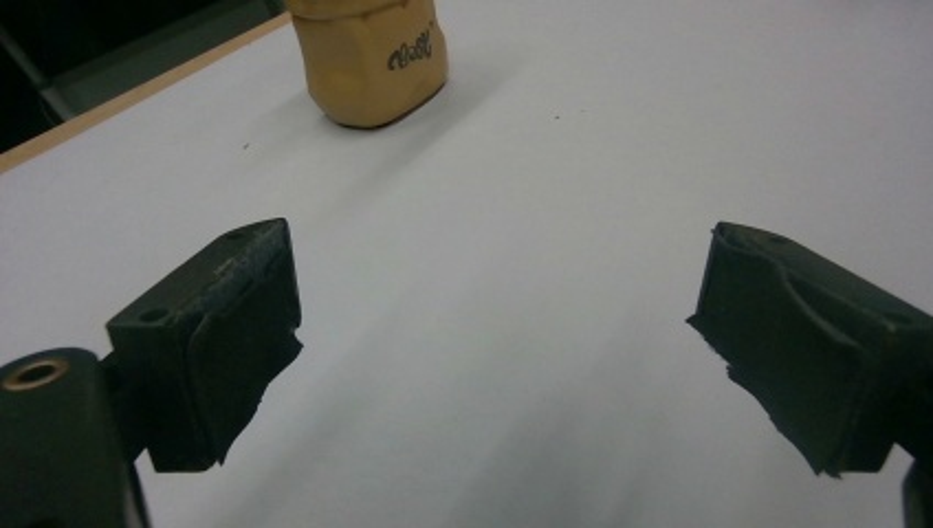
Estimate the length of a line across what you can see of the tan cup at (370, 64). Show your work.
Actual size ≈ 8.0 cm
Edge pixels: (304, 64), (447, 64)
Apparent size = 447 - 304 = 143 px
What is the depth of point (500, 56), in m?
0.311
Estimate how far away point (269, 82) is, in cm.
34.3
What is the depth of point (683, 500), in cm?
12.0
